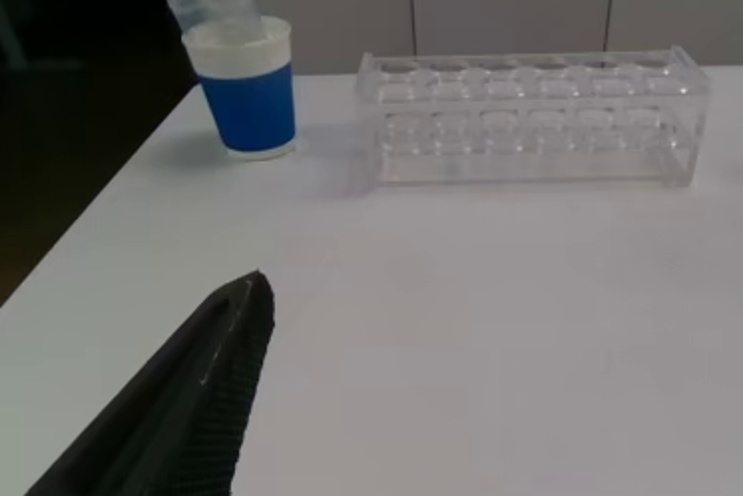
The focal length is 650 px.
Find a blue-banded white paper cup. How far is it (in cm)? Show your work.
Location: (240, 64)
Endpoints: (236, 39), (248, 158)
Span in pixels = √((248 - 236)² + (158 - 39)²) = 120 px
Physical span ≈ 8.9 cm
Distance = focal length × physical span / span in pixels = 650 × 8.9 / 120 = 48.2 cm
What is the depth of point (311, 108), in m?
0.584
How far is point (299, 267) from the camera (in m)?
0.395
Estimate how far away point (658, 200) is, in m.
0.448
